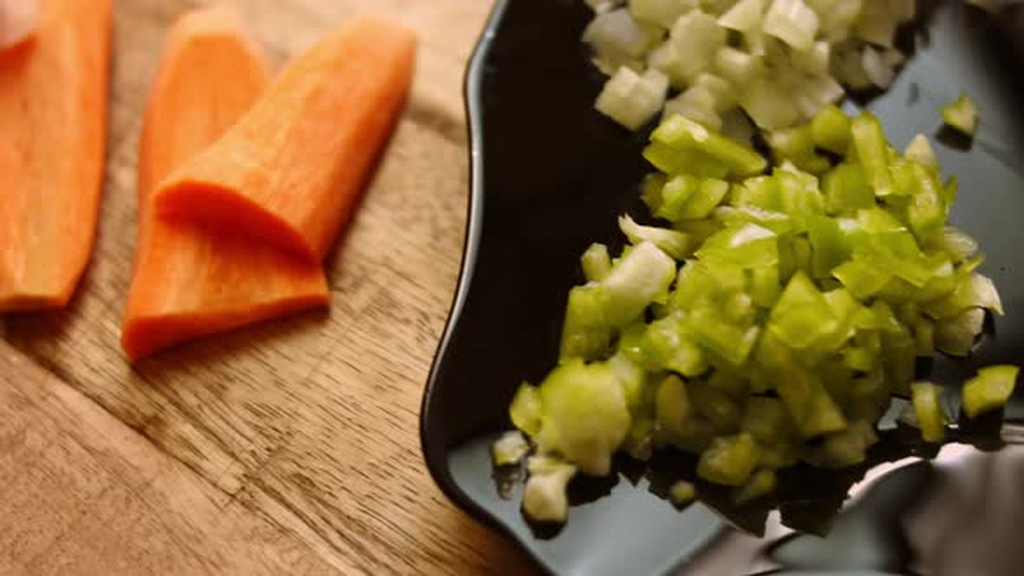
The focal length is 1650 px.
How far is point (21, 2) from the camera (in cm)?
38.8
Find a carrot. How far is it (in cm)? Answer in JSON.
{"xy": [195, 252], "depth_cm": 35.2}
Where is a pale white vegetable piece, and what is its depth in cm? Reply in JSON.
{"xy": [634, 98], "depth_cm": 34.8}
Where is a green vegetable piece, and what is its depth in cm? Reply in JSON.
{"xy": [708, 146], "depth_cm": 32.9}
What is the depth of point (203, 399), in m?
0.340
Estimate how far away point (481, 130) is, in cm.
34.7
